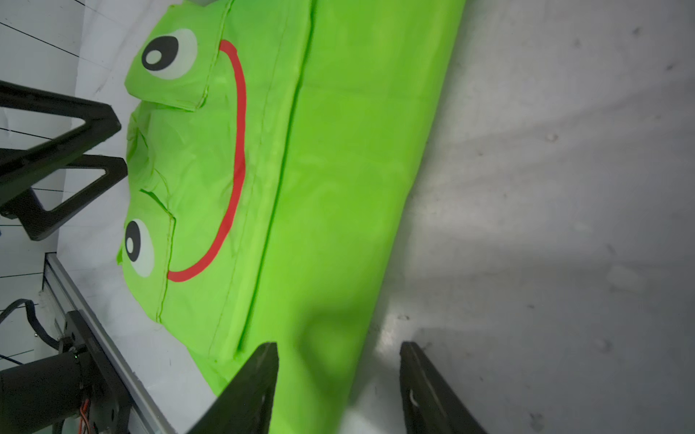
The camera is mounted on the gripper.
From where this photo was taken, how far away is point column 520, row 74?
approx. 9 centimetres
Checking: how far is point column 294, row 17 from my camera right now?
approx. 12 centimetres
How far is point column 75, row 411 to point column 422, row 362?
approx. 38 centimetres
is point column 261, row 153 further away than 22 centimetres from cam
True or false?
false
